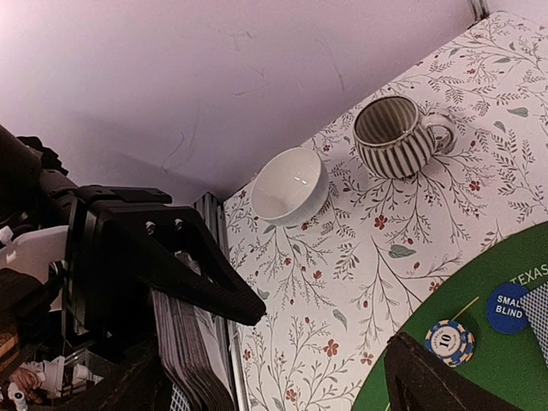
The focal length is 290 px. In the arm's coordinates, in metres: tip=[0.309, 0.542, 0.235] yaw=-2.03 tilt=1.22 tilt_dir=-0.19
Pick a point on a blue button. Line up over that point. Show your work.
Blue button: pixel (507, 317)
Where the gripper would land: (411, 372)
Gap right in the picture ≈ 0.105 m
Gap up in the picture ≈ 0.023 m
Picture right, in the arm's axes = (cos(yaw), sin(yaw)) = (cos(-2.03), sin(-2.03)) = (-0.443, -0.896)
Picture up, in the arm's axes = (-sin(yaw), cos(yaw)) = (0.896, -0.443)
Move = gap right × picture right + gap up × picture up = 0.105 × (-0.443, -0.896) + 0.023 × (0.896, -0.443) = (-0.026, -0.104) m
New position = tip + move = (0.309, 0.542) + (-0.026, -0.104) = (0.283, 0.438) m
Distance to move = √((-0.026)² + (-0.104)²) = 0.107 m
Already lined up (within 0.02 m)? 0.107 ≥ 0.02, so no
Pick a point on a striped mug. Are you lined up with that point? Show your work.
Striped mug: pixel (396, 141)
Where the gripper would land: (411, 372)
Gap right in the picture ≈ 0.061 m (measured in the arm's xy plane; from this camera angle, the point appears left of the landing spot)
Gap up in the picture ≈ 0.220 m
Picture right, in the arm's axes = (cos(yaw), sin(yaw)) = (cos(-2.03), sin(-2.03)) = (-0.443, -0.896)
Picture up, in the arm's axes = (-sin(yaw), cos(yaw)) = (0.896, -0.443)
Move = gap right × picture right + gap up × picture up = 0.061 × (-0.443, -0.896) + 0.220 × (0.896, -0.443) = (0.170, -0.152) m
New position = tip + move = (0.309, 0.542) + (0.170, -0.152) = (0.479, 0.390) m
Distance to move = √(0.170² + (-0.152)²) = 0.228 m
Lined up (within 0.02 m)? 0.228 ≥ 0.02, so no
